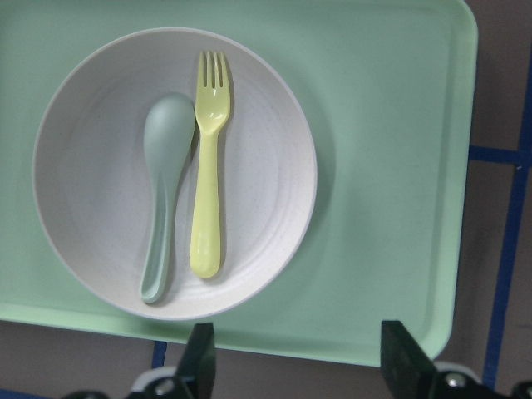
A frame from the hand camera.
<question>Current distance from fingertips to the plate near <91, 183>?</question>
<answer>203 millimetres.</answer>
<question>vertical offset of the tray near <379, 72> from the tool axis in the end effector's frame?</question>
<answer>137 millimetres up.</answer>
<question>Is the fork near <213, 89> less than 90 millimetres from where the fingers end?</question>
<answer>Nope.</answer>
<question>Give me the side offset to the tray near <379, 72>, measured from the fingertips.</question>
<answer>67 millimetres to the right.</answer>
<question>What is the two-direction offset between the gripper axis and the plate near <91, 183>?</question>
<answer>144 millimetres to the left; 57 millimetres up.</answer>
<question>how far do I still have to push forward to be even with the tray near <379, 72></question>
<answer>133 millimetres.</answer>
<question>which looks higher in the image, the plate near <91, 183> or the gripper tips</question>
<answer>The plate near <91, 183>.</answer>
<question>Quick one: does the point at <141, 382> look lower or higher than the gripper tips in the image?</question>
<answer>Lower.</answer>
